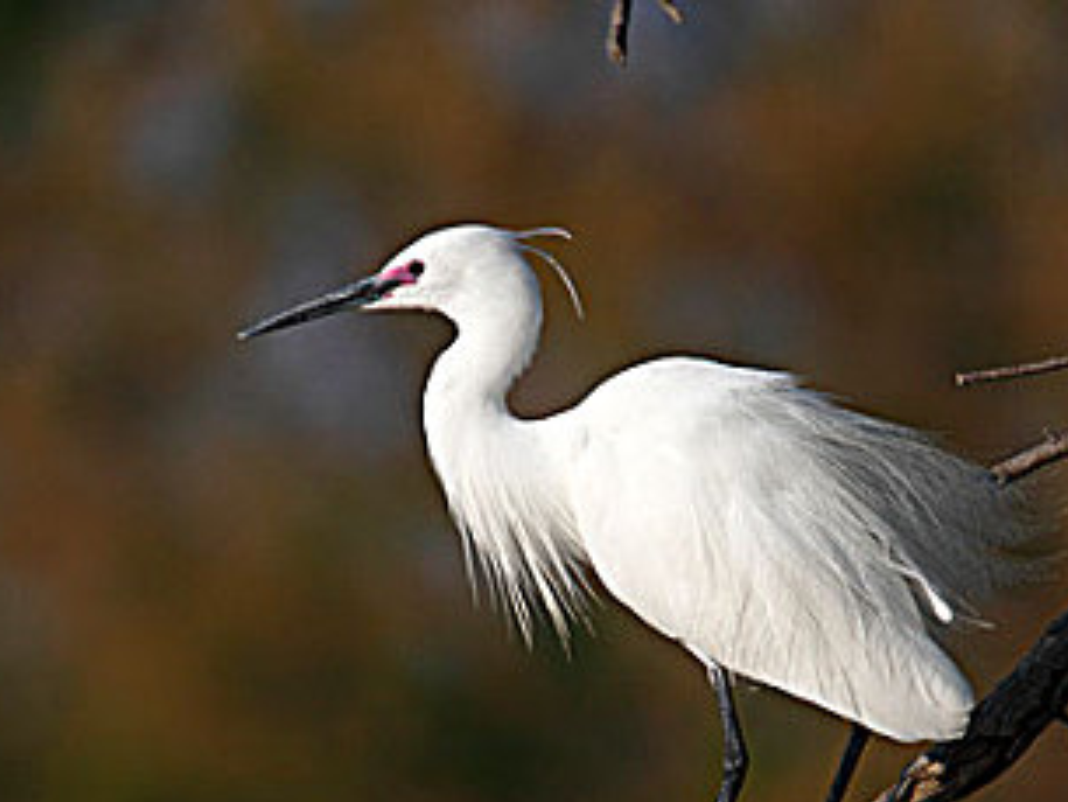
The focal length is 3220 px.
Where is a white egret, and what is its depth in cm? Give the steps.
Location: (702, 513)
Endpoints: (344, 288), (968, 688)
Span in pixels = √((968 − 344)² + (688 − 288)²) = 741 px
True span ≈ 46.2 cm
Depth = focal length × true span / span in pixels = 3220 × 46.2 / 741 = 200.8 cm
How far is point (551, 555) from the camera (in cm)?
217.4
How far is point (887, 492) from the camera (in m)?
2.014
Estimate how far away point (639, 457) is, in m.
2.005
